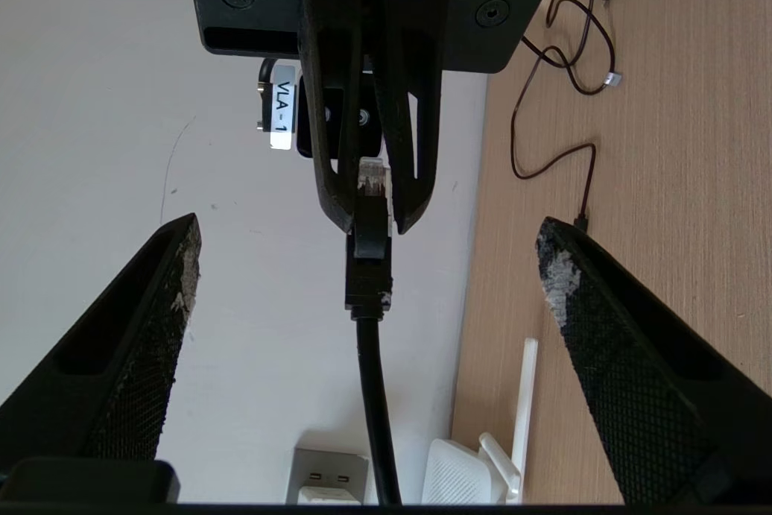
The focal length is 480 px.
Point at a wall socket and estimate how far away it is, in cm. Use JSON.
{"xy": [322, 469], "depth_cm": 53.3}
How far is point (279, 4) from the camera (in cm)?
15.7
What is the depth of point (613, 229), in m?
0.413
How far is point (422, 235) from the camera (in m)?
0.613
